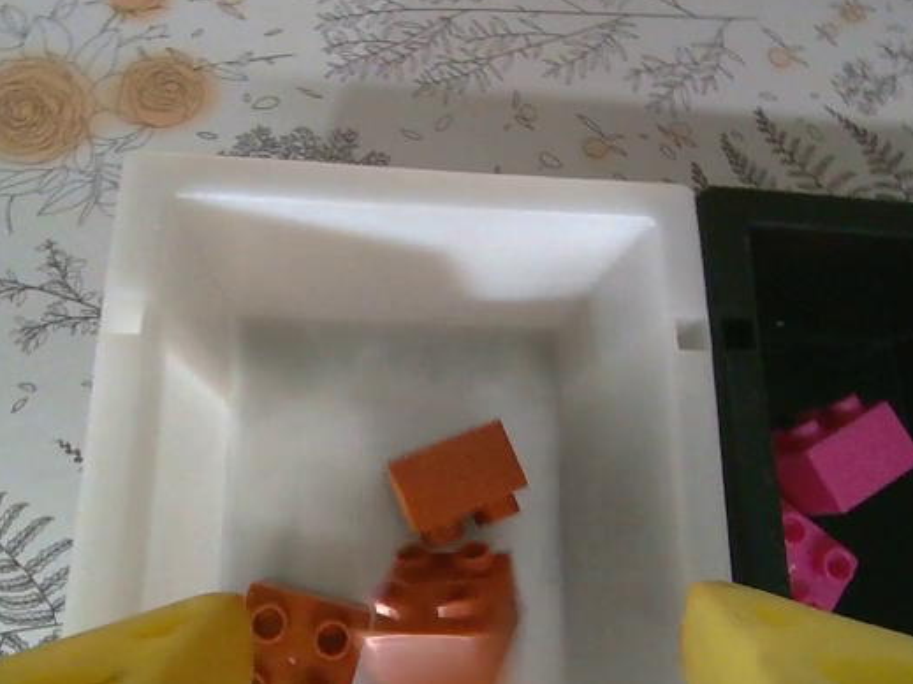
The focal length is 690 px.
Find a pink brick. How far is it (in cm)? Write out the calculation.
Pixel: (847, 451)
Opposite edges: (814, 414), (866, 497)
Size in pixels = √((866 - 814)² + (497 - 414)²) = 98 px
Actual size ≈ 2.6 cm
Depth = focal length × actual size / size in pixels = 690 × 2.6 / 98 = 18.3 cm
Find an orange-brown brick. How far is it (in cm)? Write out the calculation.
Pixel: (437, 642)
Opposite edges: (374, 617), (516, 623)
Size in pixels = √((516 - 374)² + (623 - 617)²) = 142 px
Actual size ≈ 3.3 cm
Depth = focal length × actual size / size in pixels = 690 × 3.3 / 142 = 16.0 cm
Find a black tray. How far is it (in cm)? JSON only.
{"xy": [839, 296], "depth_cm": 18.8}
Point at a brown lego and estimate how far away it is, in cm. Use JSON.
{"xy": [303, 633], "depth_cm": 17.0}
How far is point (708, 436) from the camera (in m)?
0.137
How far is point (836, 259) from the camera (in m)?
0.165
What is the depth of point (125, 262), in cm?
13.0
